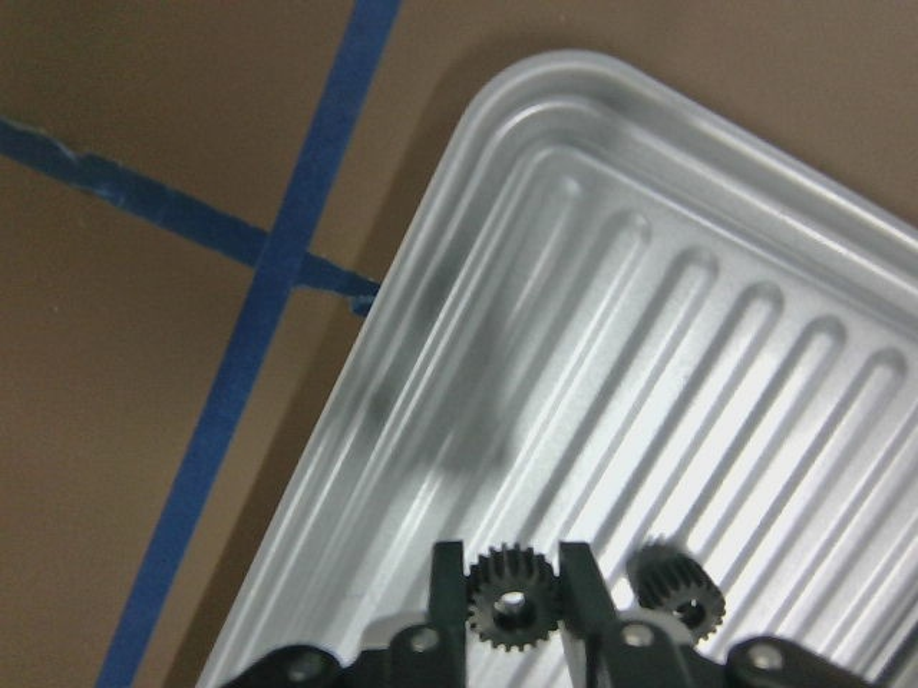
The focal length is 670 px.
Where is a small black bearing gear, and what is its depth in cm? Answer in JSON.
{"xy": [514, 598], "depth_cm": 14.0}
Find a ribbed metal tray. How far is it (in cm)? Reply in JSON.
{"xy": [641, 328], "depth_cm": 17.4}
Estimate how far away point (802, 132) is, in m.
0.17
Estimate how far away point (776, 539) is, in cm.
18.9
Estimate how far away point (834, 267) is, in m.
0.17
